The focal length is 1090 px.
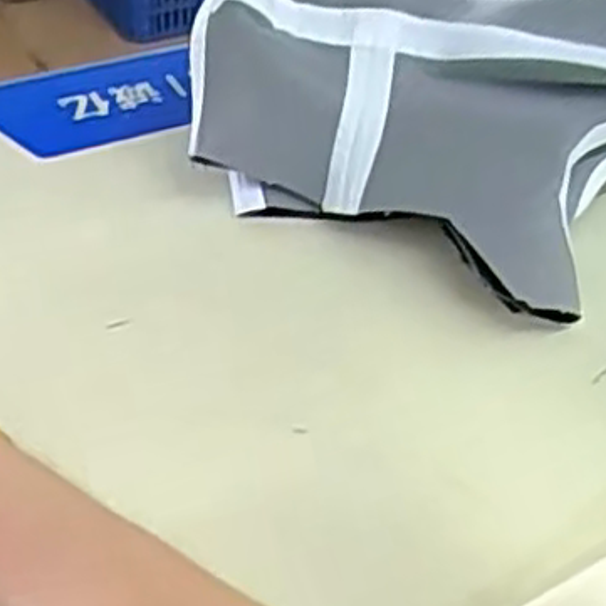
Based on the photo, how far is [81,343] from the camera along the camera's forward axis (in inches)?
19.31

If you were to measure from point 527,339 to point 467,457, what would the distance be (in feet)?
0.253

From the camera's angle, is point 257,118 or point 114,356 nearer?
point 114,356

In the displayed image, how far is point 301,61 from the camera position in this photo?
22.27 inches

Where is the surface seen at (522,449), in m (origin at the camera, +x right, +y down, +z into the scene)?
(0.095, 0.063, 0.466)

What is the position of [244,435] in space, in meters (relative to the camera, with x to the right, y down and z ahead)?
(-0.025, 0.056, 0.458)

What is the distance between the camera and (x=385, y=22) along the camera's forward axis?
57.5 centimetres

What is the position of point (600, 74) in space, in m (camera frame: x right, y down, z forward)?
(0.150, -0.115, 0.558)

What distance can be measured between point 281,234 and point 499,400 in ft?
0.471

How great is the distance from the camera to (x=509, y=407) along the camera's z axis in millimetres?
482

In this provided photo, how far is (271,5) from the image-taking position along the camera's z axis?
562mm

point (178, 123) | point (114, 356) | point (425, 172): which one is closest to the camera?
point (114, 356)

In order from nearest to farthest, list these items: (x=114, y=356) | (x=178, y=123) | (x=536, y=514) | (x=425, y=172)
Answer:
(x=536, y=514) → (x=114, y=356) → (x=425, y=172) → (x=178, y=123)

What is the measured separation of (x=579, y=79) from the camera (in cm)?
56.1

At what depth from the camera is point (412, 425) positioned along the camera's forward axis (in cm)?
47.5

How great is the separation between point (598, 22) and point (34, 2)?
1864 millimetres

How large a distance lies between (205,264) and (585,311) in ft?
0.605

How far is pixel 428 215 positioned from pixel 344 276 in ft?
0.166

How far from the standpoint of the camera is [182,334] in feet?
1.632

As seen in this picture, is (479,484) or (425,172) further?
(425,172)

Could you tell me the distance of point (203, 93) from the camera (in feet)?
1.814

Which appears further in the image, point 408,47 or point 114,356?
point 408,47

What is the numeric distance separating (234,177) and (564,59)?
0.179 m
